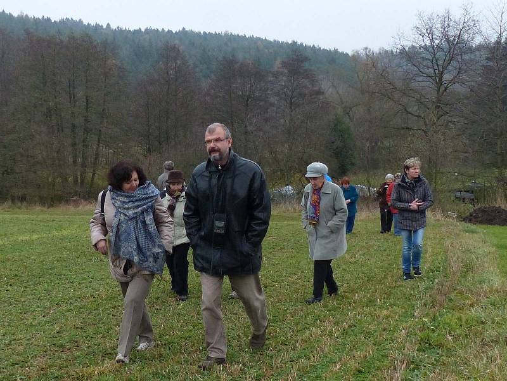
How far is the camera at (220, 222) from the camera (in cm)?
398.6
